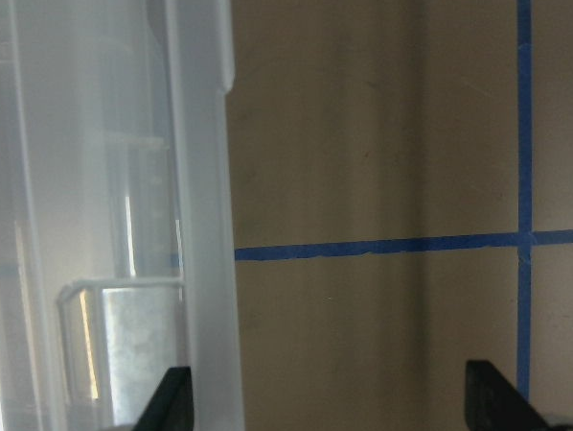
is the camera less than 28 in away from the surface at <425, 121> yes
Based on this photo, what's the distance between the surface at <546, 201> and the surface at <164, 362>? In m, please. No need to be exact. They're about 0.28 m apart.
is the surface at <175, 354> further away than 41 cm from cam no
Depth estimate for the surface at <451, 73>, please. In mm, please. Roughly 308 mm.
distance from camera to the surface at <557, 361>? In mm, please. Around 334 mm.
